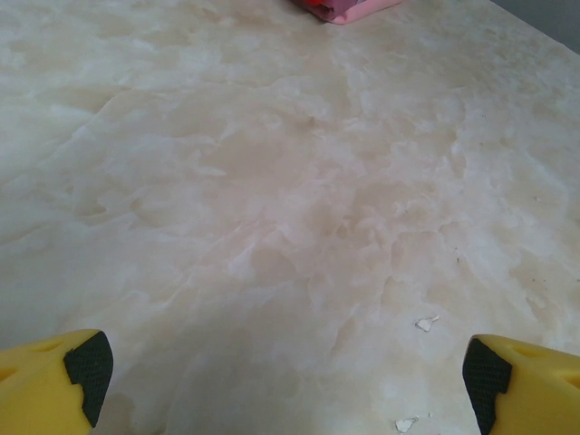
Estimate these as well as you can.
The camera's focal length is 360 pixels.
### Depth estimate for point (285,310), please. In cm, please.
Roughly 17.8 centimetres from the viewpoint.

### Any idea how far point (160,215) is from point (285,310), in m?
About 0.084 metres.

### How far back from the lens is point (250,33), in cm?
30.2 centimetres, roughly.

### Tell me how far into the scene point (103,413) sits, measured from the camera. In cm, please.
Around 14.0 centimetres.

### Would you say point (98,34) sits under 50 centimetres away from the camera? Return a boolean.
True

